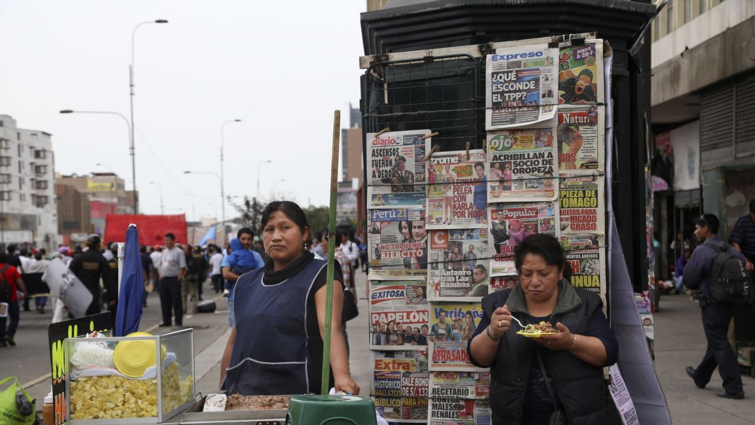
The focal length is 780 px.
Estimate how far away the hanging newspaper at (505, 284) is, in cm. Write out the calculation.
Edges: (489, 285), (517, 280)
Physical size ≈ 15.7 cm
Size in pixels = √((517 - 489)² + (285 - 280)²) = 28 px
Distance = focal length × physical size / size in pixels = 780 × 15.7 / 28 = 437.4 cm
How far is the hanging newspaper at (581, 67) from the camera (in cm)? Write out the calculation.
Edges: (586, 40), (585, 104)
Physical size ≈ 34.1 cm
Size in pixels = √((586 - 585)² + (104 - 40)²) = 64 px
Distance = focal length × physical size / size in pixels = 780 × 34.1 / 64 = 415.6 cm
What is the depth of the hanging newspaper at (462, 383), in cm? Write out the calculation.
Edges: (428, 385), (489, 385)
Physical size ≈ 34.0 cm
Size in pixels = 489 - 428 = 61 px
Distance = focal length × physical size / size in pixels = 780 × 34.0 / 61 = 434.8 cm
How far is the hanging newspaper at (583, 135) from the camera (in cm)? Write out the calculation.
Edges: (580, 105), (580, 174)
Physical size ≈ 36.8 cm
Size in pixels = 174 - 105 = 69 px
Distance = focal length × physical size / size in pixels = 780 × 36.8 / 69 = 416.0 cm
